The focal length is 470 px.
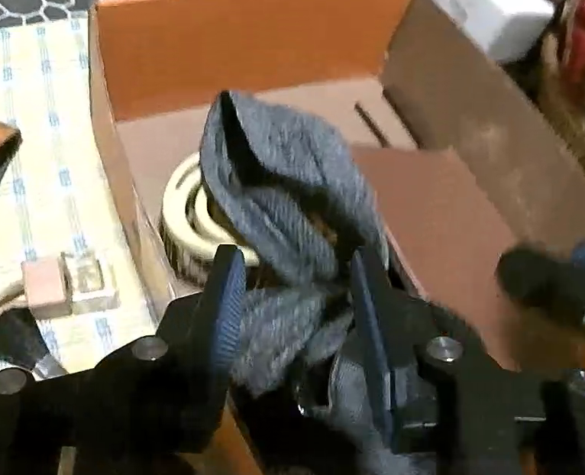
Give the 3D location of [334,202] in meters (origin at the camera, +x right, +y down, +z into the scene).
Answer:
(0.017, -0.014, 0.193)

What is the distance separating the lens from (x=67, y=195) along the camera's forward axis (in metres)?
0.252

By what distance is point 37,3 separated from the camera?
31.0 cm

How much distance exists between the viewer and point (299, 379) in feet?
0.574

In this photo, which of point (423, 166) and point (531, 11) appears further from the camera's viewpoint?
point (531, 11)

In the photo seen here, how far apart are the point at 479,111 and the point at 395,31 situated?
0.095 m

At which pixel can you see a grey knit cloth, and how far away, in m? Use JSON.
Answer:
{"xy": [293, 173], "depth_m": 0.207}

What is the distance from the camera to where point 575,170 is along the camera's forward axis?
26.1 cm

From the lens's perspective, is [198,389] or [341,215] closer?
[198,389]

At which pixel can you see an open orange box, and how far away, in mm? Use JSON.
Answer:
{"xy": [247, 45], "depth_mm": 279}

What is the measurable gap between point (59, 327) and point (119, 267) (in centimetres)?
4.8

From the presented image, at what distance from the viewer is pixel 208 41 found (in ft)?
0.852

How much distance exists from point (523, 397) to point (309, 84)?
0.309 metres

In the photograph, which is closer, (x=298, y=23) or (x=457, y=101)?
(x=298, y=23)

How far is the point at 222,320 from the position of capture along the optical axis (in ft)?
0.329

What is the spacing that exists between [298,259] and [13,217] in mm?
165

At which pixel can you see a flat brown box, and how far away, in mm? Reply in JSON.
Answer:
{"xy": [440, 227], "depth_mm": 255}

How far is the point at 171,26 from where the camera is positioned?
0.774 ft

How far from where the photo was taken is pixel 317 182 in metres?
0.201

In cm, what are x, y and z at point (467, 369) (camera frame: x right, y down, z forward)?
(3.1, 2.5, 7.9)

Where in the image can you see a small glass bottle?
(92, 282)
